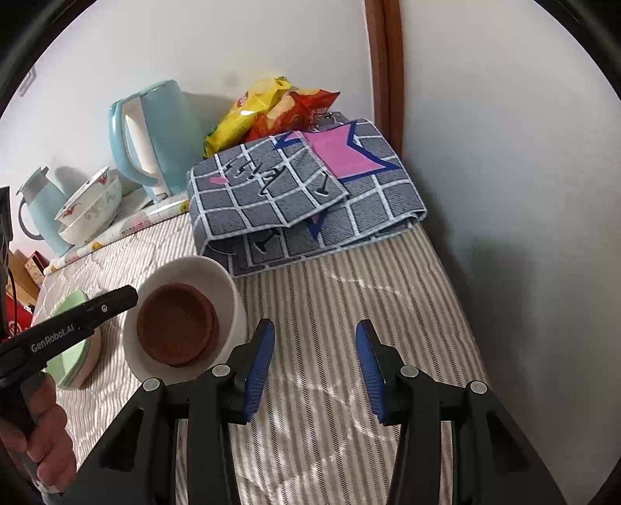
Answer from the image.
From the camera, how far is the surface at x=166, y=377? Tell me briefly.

About 6.0 in.

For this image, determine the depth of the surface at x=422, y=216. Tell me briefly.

Close to 8.9 in.

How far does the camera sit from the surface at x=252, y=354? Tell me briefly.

Maybe 3.5 in.

